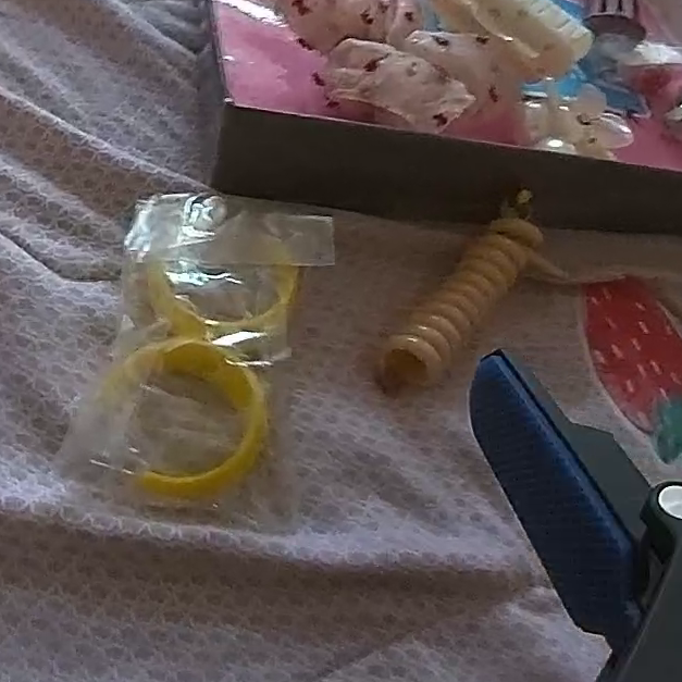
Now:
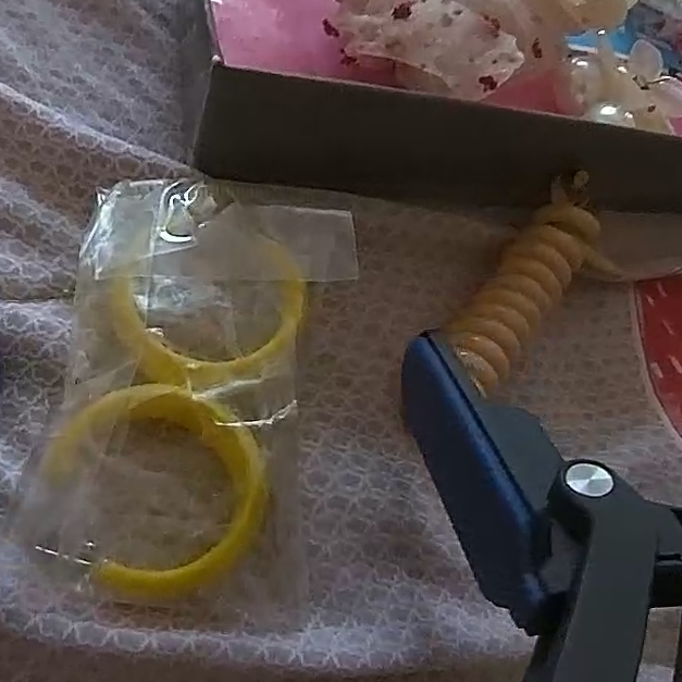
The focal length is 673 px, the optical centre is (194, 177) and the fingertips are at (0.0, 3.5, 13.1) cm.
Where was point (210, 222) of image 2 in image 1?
[224, 225]
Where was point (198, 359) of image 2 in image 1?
[215, 318]
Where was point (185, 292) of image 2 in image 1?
[205, 271]
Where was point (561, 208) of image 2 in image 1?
[508, 220]
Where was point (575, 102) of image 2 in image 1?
[528, 136]
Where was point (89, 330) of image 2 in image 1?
[133, 298]
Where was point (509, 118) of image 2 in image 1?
[469, 148]
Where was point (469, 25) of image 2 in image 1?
[426, 75]
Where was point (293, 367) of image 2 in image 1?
[286, 329]
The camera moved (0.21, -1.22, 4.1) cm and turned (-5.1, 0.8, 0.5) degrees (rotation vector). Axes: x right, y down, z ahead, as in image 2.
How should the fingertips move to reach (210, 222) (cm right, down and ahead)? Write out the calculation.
Same point in image 1: (224, 225)
Lens distortion: small
Without the rotation = (224, 225) rotated by (5.1, -0.8, -0.5) degrees = (215, 165)
Parallax in y = 165 - 222 = -57 px
Pixels from centre = 165 - 177 = -12 px
Depth = (focal length × move down - pixels from centre × move ahead) / parallax = (673 × (-1.22) - (-12) × 4.1) / (-57) = (-821.06 - (-49.2)) / (-57) = -771.86 / (-57) = 13.5 cm
Right of the camera = (x - centre x) × depth / focal length = (210 - 194) × 13.5 / 673 = 0.3 cm
Down from the camera = (y - centre y) × depth / focal length = (222 - 177) × 13.5 / 673 = 0.9 cm
From the fingertips = (right, down, depth) - fingertips = (0.3, 0.9, 13.5) - (0.0, 3.5, 13.1) = (0.3, -2.6, 0.4) cm
If I closed now, would that point be between the fingertips? no
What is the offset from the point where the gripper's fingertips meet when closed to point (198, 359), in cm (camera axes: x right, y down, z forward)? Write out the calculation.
Same point in image 1: (215, 318)
Lens distortion: small
Without the rotation = (215, 318) rotated by (5.1, -0.8, -0.5) degrees = (206, 256)
Parallax in y = 256 - 359 = -103 px
Pixels from centre = 256 - 177 = 79 px
Depth = (focal length × move down - pixels from centre × move ahead) / parallax = (673 × (-1.22) - 79 × 4.1) / (-103) = (-821.06 - 323.9) / (-103) = -1144.96 / (-103) = 11.1 cm
Right of the camera = (x - centre x) × depth / focal length = (198 - 194) × 11.1 / 673 = 0.1 cm
Down from the camera = (y - centre y) × depth / focal length = (359 - 177) × 11.1 / 673 = 3.0 cm
From the fingertips = (right, down, depth) - fingertips = (0.1, 3.0, 11.1) - (0.0, 3.5, 13.1) = (0.1, -0.5, -2.0) cm
If I closed now, would that point be between the fingertips? yes
